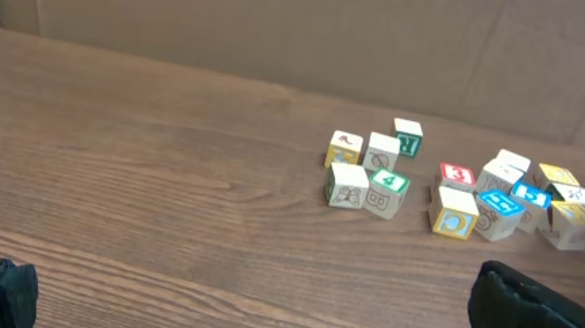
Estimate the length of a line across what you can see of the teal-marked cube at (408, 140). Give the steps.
Physical size ≈ 4.0 cm
Endpoints: (408, 120), (408, 155)
Size in pixels = 155 - 120 = 35 px
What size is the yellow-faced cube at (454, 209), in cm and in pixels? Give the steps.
Physical size ≈ 4.2 cm
Endpoints: (446, 235), (461, 191)
Size in pixels = √((461 - 446)² + (235 - 191)²) = 46 px
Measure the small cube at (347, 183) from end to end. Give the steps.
Physical size ≈ 3.8 cm
Endpoints: (344, 207), (350, 165)
Size in pixels = √((350 - 344)² + (207 - 165)²) = 42 px
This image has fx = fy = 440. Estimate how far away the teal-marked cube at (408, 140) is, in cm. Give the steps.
Depth = focal length · physical size / size in pixels = 440 · 4.0 / 35 = 50.3 cm
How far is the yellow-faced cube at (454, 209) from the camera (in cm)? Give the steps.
Depth = focal length · physical size / size in pixels = 440 · 4.2 / 46 = 40.2 cm
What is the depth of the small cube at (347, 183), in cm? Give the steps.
Depth = focal length · physical size / size in pixels = 440 · 3.8 / 42 = 39.8 cm
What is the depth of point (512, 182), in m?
0.42
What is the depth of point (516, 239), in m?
0.39
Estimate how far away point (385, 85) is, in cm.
61.3
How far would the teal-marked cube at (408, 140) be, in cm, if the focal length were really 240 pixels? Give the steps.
Depth = focal length · physical size / size in pixels = 240 · 4.0 / 35 = 27.4 cm
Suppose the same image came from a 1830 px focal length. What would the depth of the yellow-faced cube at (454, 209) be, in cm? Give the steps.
Depth = focal length · physical size / size in pixels = 1830 · 4.2 / 46 = 167.1 cm
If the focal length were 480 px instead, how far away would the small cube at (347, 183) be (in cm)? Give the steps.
Depth = focal length · physical size / size in pixels = 480 · 3.8 / 42 = 43.4 cm
